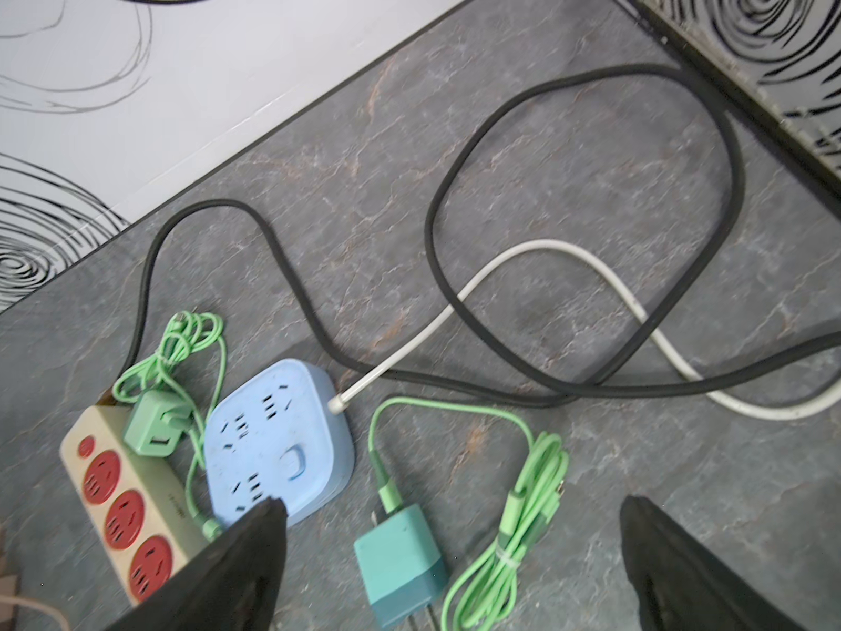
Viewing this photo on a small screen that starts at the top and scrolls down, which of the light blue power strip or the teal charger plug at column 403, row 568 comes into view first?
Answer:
the light blue power strip
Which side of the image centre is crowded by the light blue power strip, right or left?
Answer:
left
